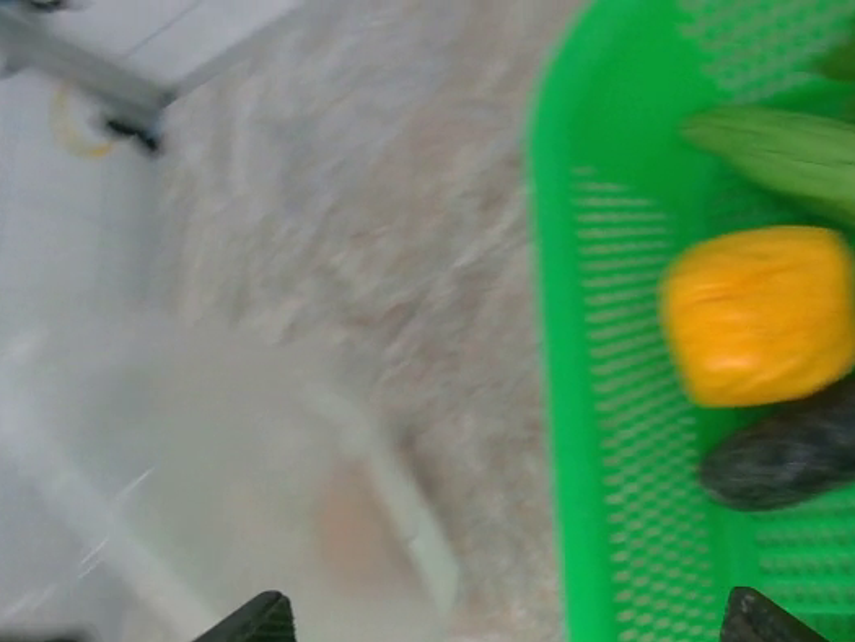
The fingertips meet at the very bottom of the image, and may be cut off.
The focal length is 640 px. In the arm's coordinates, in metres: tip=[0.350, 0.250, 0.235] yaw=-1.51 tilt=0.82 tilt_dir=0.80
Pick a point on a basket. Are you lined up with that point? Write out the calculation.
Basket: at (565, 489)
Spot straight below the gripper: (810, 523)
Error right in the picture ≈ -0.066 m
Error up in the picture ≈ 0.016 m
Picture right, in the arm's axes = (cos(yaw), sin(yaw)) = (cos(-1.51), sin(-1.51)) = (0.061, -0.998)
Picture up, in the arm's axes = (-sin(yaw), cos(yaw)) = (0.998, 0.061)
Move = error right × picture right + error up × picture up = -0.066 × (0.061, -0.998) + 0.016 × (0.998, 0.061) = (0.012, 0.067) m
Target = tip + move = (0.350, 0.250) + (0.012, 0.067) = (0.362, 0.317) m
Distance to move = √(0.012² + 0.067²) = 0.068 m
Lined up (within 0.02 m)? 0.068 ≥ 0.02, so no
